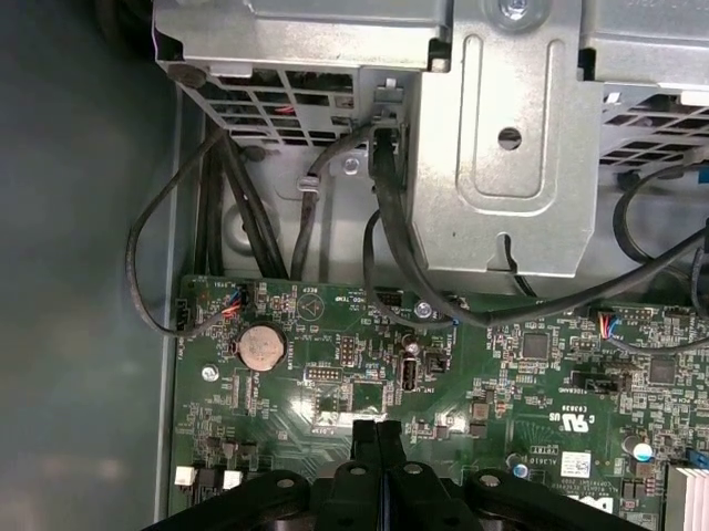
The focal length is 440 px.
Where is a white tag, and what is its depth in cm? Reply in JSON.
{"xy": [574, 461], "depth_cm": 19.7}
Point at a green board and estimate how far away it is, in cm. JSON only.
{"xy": [537, 395], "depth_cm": 19.7}
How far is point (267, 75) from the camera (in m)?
0.128
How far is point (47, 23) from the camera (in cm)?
11.0
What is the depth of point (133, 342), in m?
0.167
